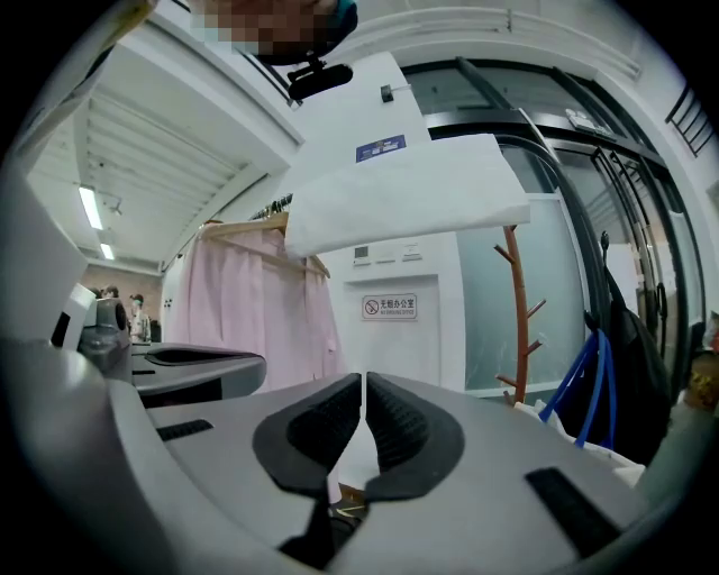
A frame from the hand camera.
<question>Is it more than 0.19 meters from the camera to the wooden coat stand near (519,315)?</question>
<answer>Yes.</answer>
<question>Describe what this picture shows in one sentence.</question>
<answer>A fisheye view past a gripper's dark fingertips shows a white-walled office with pink garments on hangers, a white piece of material in the air, a wooden coat stand and glass doors.</answer>
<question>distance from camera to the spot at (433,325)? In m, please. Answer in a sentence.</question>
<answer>The scene depth at the spot at (433,325) is 0.65 meters.</answer>
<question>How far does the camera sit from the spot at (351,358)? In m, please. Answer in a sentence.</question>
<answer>From the lens, the spot at (351,358) is about 0.78 meters away.</answer>
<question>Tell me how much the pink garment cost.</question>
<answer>I can't tell the pink garment's price from this photo.</answer>
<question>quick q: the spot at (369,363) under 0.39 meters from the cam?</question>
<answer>No.</answer>
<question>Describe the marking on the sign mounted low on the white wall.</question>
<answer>It has a crossed-out cigarette symbol in a circle beside Chinese characters.</answer>
